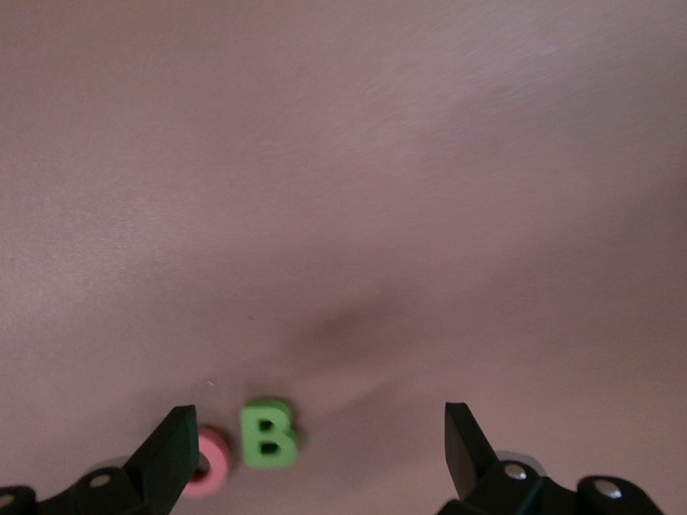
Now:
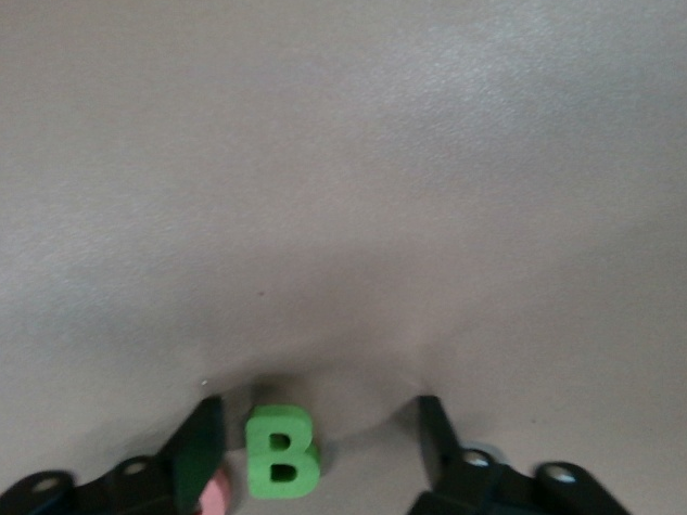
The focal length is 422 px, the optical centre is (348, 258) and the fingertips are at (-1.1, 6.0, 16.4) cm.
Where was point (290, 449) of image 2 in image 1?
[273, 431]
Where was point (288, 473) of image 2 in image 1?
[273, 448]
